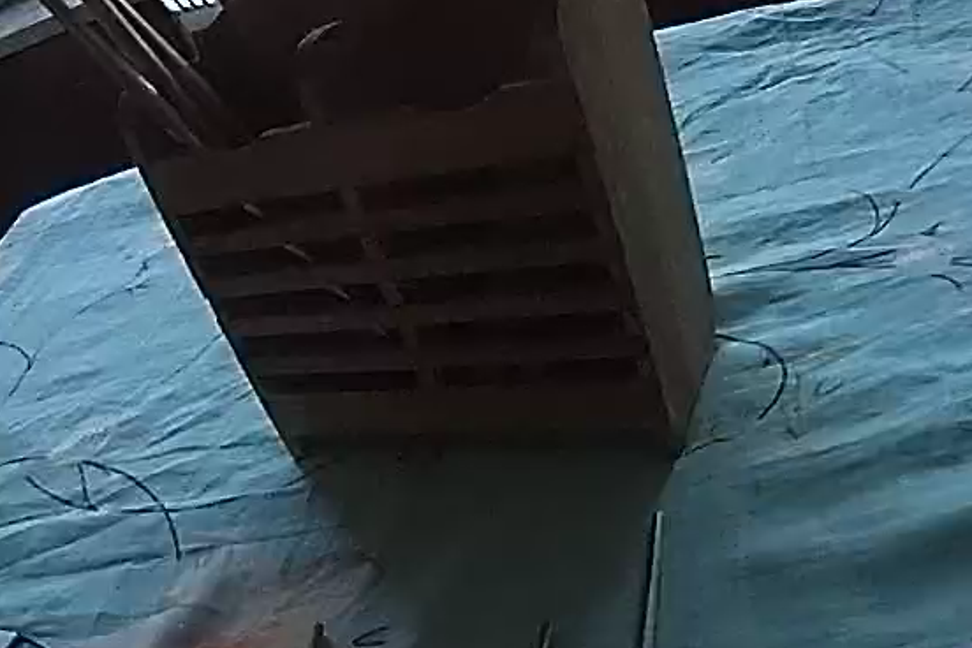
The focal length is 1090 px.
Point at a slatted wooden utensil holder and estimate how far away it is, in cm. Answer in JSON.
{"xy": [497, 270], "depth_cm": 29.7}
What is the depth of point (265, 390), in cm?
35.9
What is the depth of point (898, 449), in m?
0.278
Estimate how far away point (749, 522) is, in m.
0.277
